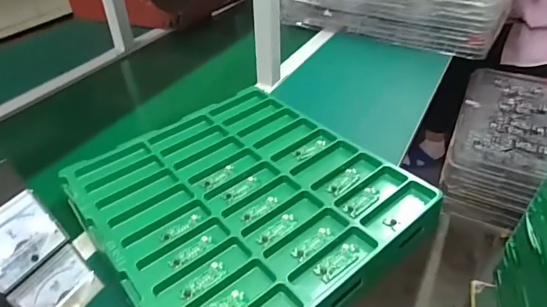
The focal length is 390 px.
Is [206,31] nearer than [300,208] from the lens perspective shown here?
No

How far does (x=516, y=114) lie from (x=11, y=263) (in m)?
1.021

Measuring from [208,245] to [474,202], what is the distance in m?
0.655

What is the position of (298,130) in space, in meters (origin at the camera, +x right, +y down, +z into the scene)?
(0.041, -0.037, 0.643)

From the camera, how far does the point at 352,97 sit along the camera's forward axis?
1.110 meters

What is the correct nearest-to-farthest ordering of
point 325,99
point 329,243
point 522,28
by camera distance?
1. point 329,243
2. point 325,99
3. point 522,28

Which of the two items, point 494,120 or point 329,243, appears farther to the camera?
point 494,120

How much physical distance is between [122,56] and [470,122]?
876 mm

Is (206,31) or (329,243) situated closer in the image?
(329,243)

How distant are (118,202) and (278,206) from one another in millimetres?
215

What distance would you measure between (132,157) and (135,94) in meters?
0.536

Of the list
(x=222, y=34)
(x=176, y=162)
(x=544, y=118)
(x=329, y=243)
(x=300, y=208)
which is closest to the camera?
(x=329, y=243)

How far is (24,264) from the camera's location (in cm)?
31.6

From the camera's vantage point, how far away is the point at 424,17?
0.952m

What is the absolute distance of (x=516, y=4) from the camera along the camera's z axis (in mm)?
1313

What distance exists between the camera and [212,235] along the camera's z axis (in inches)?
18.84

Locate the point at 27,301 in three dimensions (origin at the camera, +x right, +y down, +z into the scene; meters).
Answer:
(-0.208, 0.125, 0.323)

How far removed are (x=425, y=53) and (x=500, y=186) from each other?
38.8cm

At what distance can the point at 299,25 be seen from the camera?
3.646ft

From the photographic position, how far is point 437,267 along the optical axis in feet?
4.512

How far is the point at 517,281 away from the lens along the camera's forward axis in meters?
0.692

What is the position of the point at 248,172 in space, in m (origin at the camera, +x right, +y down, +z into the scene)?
(-0.037, 0.027, 0.568)

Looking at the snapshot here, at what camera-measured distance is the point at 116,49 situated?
100.7 centimetres
